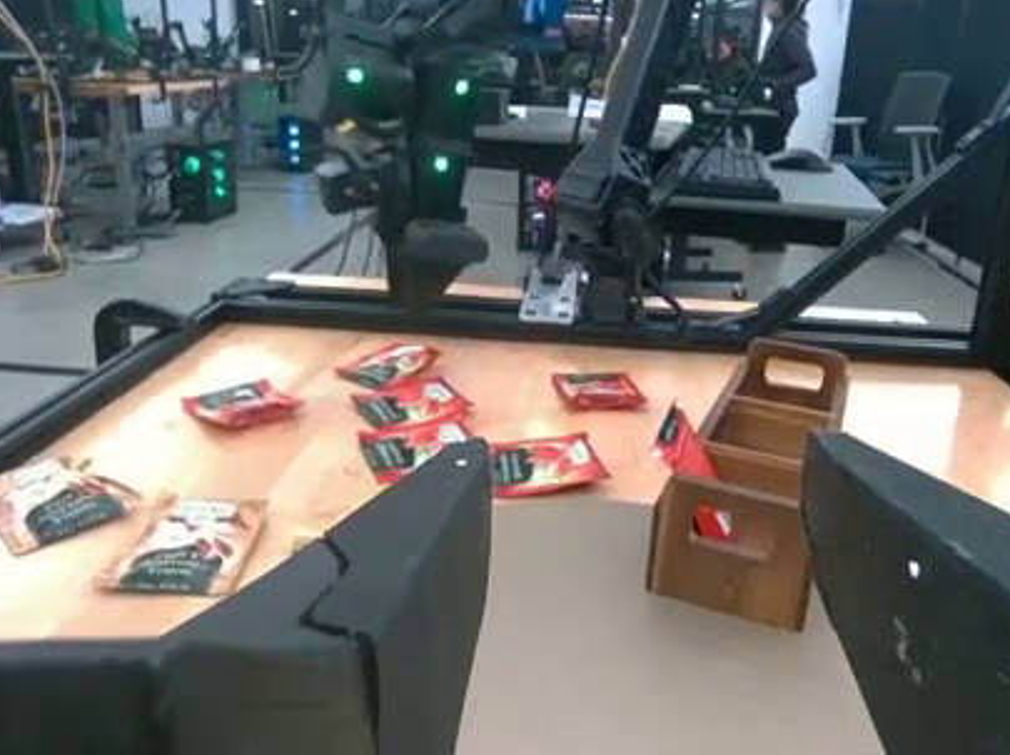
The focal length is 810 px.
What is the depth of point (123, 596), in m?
0.39
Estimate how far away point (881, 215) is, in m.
0.73
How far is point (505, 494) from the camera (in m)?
0.49
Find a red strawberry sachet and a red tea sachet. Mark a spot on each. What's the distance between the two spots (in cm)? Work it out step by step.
Red strawberry sachet: at (400, 360), depth ~ 68.9 cm
Red tea sachet: at (589, 389), depth ~ 64.2 cm
Offset in the image plane ~ 16.1 cm
Depth offset = 68.9 - 64.2 = 4.7 cm
Distance = sqrt(offset in the image plane**2 + depth offset**2) = sqrt(16.1**2 + 4.7**2) = 16.8 cm
